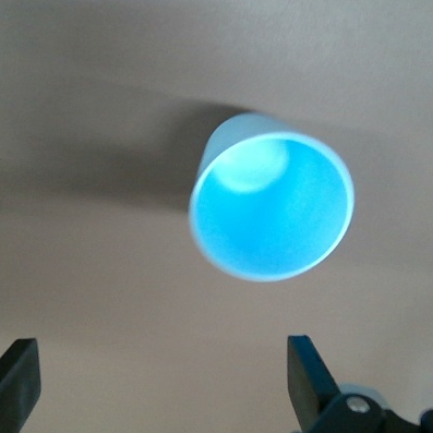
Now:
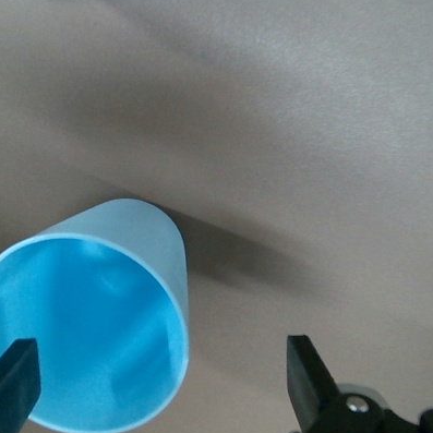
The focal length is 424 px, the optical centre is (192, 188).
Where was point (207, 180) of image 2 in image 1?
[305, 87]
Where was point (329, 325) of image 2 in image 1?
[412, 182]
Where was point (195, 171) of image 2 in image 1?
[294, 82]
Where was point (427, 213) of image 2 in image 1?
out of view
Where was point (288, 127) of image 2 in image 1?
[365, 28]
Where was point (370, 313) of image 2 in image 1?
out of view
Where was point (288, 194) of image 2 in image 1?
[370, 84]
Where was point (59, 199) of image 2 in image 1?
[185, 129]
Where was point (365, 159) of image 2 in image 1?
[430, 42]
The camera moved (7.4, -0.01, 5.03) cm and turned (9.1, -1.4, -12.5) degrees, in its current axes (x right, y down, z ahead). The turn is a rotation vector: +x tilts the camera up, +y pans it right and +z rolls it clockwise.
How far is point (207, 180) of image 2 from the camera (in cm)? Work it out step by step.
Match in image 1: (305, 87)
Lens distortion: small
Corrected for the turn = (305, 87) rotated by (-9.1, 1.4, 12.5) degrees = (325, 183)
Shift in x = 325 − 207 = 118 px
Pixels from centre = 325 − 192 = 133 px
Depth = (focal length × move right − pixels from centre × move ahead) / shift = (424 × 7.4 − 133 × 5.03) / 118 = (3137.6 − 668.99) / 118 = 2468.61 / 118 = 20.9 cm
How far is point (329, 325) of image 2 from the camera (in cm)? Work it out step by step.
Match in image 1: (412, 182)
Lens distortion: small
Corrected for the turn = (412, 182) rotated by (-9.1, 1.4, 12.5) degrees = (418, 300)
Shift in x = 418 − 329 = 89 px
Pixels from centre = 418 − 192 = 226 px
Depth = (focal length × move right − pixels from centre × move ahead) / shift = (424 × 7.4 − 226 × 5.03) / 89 = (3137.6 − 1136.78) / 89 = 2000.82 / 89 = 22.5 cm
